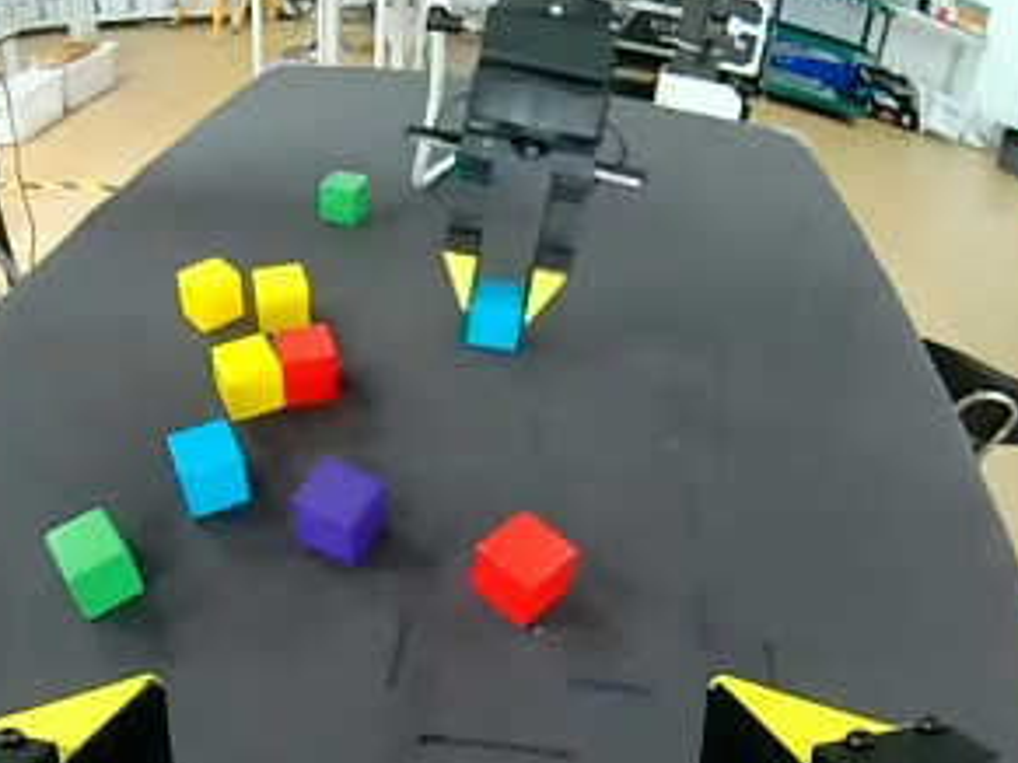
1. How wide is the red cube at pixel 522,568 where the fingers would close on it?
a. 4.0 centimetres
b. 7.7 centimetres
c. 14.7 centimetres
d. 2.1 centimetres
a
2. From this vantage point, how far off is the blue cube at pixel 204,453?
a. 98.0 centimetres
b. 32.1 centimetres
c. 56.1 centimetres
b
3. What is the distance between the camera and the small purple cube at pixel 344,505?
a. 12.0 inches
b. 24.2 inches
a
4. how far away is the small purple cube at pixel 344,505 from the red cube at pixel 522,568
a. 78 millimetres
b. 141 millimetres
a
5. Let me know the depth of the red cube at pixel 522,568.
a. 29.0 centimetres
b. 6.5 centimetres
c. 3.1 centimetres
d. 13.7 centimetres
a
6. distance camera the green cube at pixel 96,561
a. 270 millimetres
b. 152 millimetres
a
